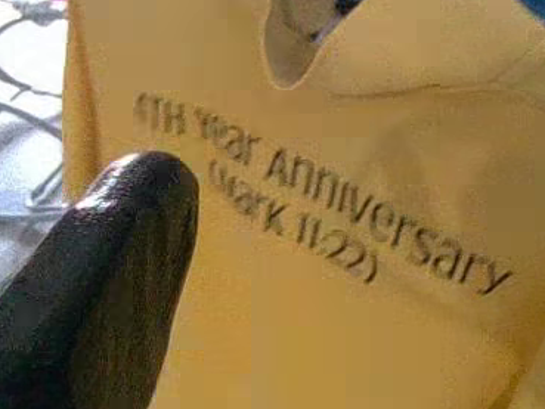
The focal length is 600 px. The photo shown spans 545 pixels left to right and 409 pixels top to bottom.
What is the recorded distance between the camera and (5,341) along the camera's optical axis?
0.062m

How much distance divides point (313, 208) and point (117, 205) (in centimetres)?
26.3

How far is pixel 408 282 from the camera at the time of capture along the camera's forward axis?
1.069ft

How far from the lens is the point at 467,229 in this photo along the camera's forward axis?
0.287m

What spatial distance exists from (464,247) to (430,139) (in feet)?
0.192

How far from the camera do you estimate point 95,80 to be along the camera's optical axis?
39.3 cm

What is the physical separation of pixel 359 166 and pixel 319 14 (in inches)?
3.13

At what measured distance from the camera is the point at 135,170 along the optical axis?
0.292 feet

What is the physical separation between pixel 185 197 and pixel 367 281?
259 mm

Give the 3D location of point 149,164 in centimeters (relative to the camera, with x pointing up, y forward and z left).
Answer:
(0.6, 9.1, 1.8)

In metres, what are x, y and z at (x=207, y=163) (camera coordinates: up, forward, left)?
(0.024, 0.360, 0.037)

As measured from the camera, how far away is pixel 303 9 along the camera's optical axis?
0.276 metres

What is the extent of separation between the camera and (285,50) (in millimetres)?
289

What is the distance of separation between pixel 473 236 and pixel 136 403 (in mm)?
233

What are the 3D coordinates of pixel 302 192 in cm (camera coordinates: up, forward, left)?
(0.7, 33.7, -1.7)

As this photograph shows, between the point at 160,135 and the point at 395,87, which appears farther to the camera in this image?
the point at 160,135

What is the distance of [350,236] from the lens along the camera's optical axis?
334 millimetres

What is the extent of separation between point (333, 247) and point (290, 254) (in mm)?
32

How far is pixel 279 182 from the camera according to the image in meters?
0.341
